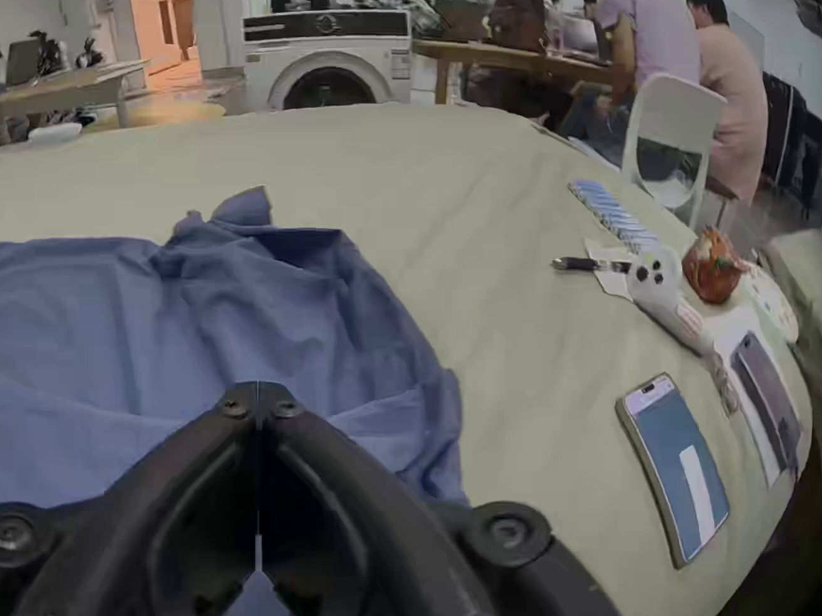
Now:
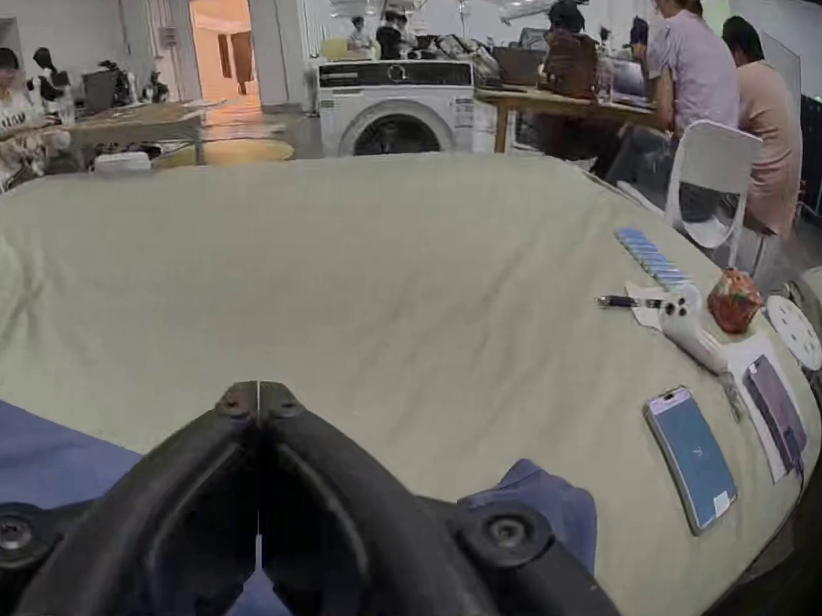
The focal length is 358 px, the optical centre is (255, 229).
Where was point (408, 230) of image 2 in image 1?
[323, 182]
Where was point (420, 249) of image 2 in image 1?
[333, 203]
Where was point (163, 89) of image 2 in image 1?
[98, 57]
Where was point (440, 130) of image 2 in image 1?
[375, 83]
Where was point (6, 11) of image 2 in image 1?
out of view
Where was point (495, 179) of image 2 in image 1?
[432, 128]
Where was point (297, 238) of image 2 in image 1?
[193, 197]
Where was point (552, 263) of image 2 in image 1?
[496, 216]
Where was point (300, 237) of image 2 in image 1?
[196, 195]
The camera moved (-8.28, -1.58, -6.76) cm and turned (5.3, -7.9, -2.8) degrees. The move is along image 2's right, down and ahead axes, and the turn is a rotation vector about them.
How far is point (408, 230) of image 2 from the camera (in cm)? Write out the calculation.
Match in image 1: (323, 182)
Lens distortion: too large to triangulate
Depth by eye ≈ 53.9 cm
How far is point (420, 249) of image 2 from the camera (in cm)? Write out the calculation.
Match in image 1: (333, 203)
Lens distortion: too large to triangulate
Depth by eye ≈ 47.9 cm
